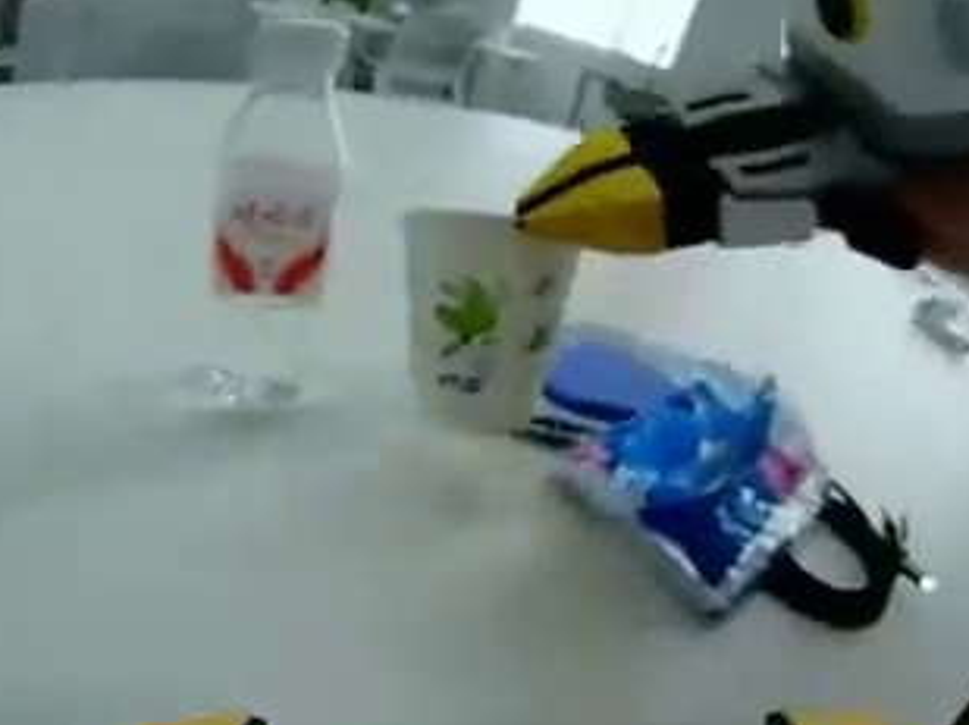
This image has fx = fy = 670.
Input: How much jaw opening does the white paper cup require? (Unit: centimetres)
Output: My estimate is 5.9 cm.
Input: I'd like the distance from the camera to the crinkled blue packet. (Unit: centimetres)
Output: The camera is 30.8 cm from the crinkled blue packet.
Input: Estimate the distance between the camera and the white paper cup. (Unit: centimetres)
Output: The depth is 24.1 cm.
